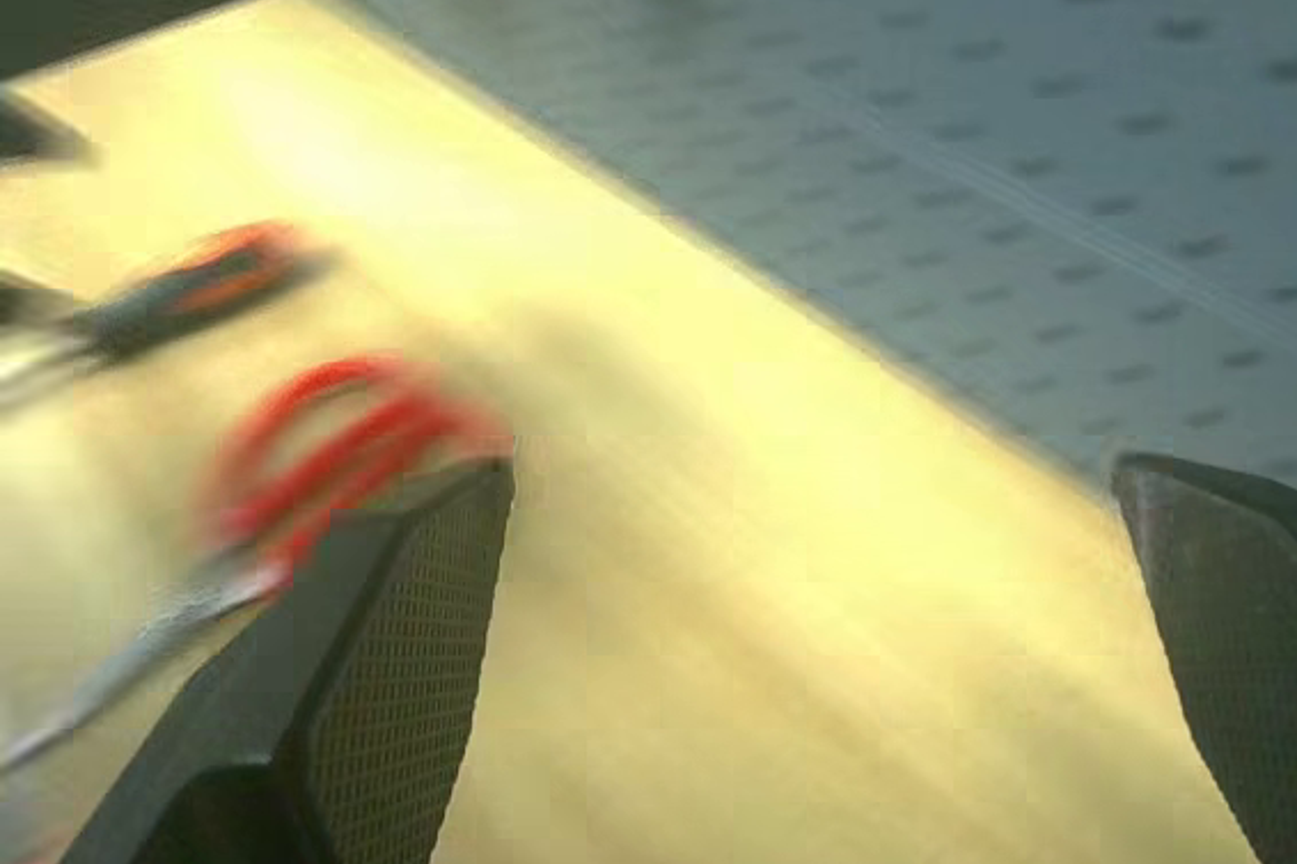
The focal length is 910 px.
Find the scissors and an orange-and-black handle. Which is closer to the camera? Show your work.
Scissors: at (246, 569), depth: about 27.7 cm
Orange-and-black handle: at (253, 262), depth: about 35.7 cm
Compare the depths: 27.7 < 35.7
Closer to the camera: scissors
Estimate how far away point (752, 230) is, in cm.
35.4
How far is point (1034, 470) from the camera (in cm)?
31.6
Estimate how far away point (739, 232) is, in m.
0.362
